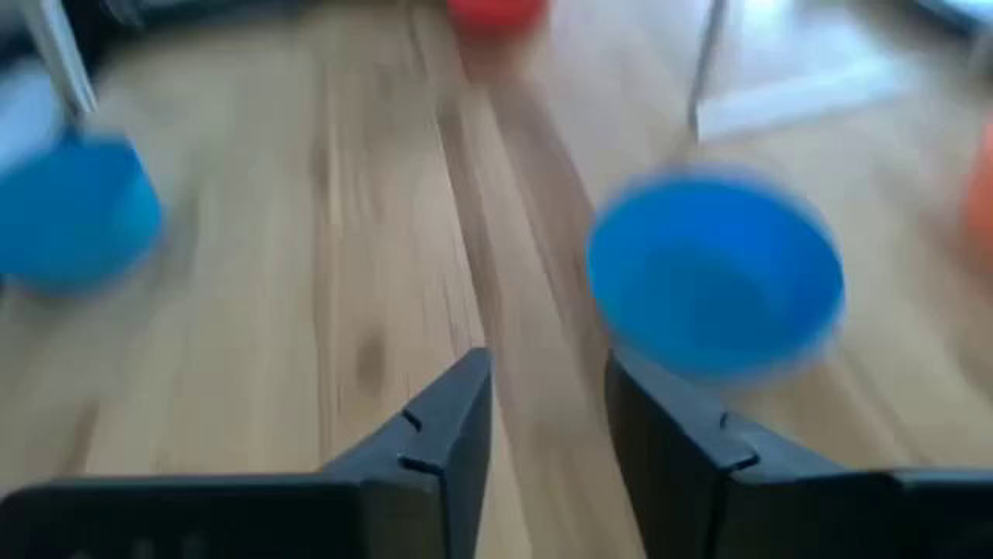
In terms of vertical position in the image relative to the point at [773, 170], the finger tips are further down.
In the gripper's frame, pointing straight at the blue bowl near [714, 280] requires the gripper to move down.
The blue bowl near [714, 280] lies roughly 21.3cm from the fingertips.
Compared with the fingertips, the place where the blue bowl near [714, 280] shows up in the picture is higher.
